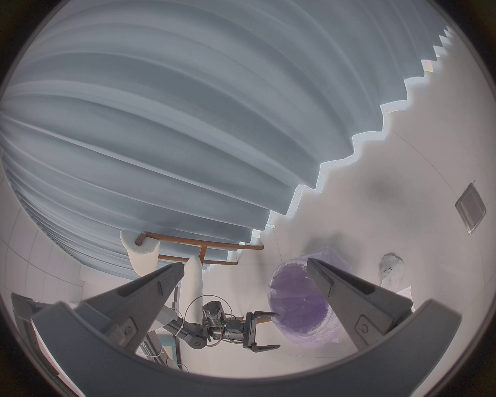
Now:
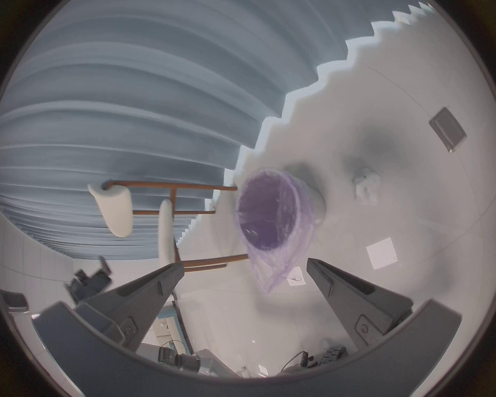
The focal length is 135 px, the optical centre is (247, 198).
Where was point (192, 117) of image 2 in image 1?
[230, 188]
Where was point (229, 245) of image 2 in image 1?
[249, 301]
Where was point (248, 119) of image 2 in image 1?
[282, 187]
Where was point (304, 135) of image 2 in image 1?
[337, 211]
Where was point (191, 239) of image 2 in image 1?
[207, 280]
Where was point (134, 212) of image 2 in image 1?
[159, 256]
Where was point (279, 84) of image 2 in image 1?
[314, 154]
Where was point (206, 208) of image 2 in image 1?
[228, 259]
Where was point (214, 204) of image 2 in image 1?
[237, 255]
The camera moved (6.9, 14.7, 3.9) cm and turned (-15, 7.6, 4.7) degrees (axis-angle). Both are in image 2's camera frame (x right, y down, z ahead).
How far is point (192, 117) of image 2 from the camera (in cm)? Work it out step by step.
In image 1: (230, 188)
Lens distortion: too large to triangulate
Estimated depth: about 45.3 cm
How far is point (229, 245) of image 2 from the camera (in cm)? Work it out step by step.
In image 1: (249, 301)
Lens distortion: too large to triangulate
Estimated depth: about 88.0 cm
